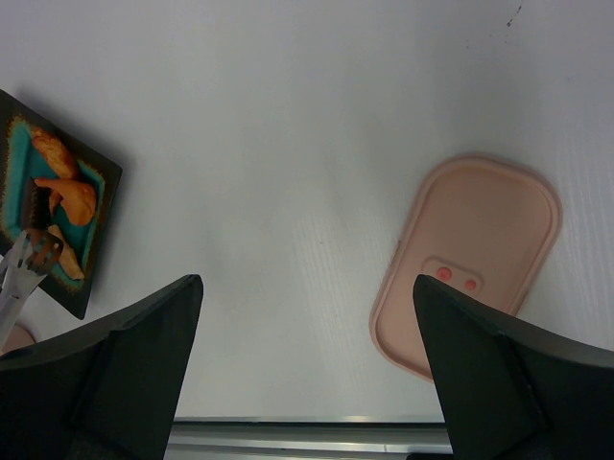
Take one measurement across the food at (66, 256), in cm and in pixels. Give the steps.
Actual size ≈ 7.2 cm
Edges: (53, 224), (76, 279)
Size in the image = √((76 - 53)² + (279 - 224)²) = 60 px
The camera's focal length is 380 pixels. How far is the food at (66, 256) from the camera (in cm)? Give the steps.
Depth = focal length × actual size / size in the image = 380 × 7.2 / 60 = 45.6 cm
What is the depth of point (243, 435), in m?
0.419
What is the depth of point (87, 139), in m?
0.423
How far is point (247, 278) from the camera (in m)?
0.376
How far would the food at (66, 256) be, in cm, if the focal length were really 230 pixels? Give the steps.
Depth = focal length × actual size / size in the image = 230 × 7.2 / 60 = 27.6 cm
